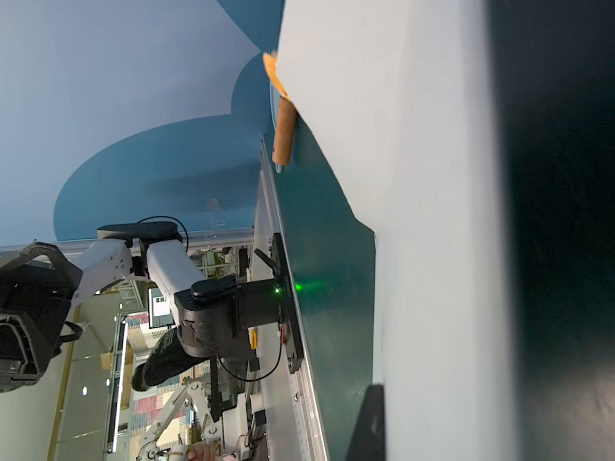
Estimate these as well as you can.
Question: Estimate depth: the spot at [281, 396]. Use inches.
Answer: 25.6 in

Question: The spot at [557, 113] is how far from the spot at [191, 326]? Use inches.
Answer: 18.8 in

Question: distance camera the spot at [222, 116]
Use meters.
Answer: 0.664 m

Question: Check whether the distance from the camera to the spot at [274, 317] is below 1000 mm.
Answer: yep

